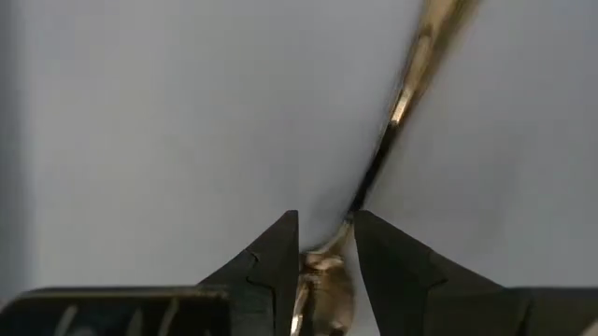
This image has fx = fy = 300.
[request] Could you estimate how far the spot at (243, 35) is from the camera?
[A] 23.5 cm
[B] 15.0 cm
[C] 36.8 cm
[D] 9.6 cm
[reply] [D] 9.6 cm
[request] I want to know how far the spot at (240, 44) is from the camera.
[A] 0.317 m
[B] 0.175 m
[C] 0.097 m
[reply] [C] 0.097 m
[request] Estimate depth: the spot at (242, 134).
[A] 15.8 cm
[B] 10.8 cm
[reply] [B] 10.8 cm
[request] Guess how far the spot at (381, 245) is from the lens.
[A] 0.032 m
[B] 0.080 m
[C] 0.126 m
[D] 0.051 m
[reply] [B] 0.080 m
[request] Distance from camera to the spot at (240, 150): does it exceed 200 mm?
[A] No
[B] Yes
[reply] [A] No
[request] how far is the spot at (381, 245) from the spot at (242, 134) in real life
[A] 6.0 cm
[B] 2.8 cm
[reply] [A] 6.0 cm
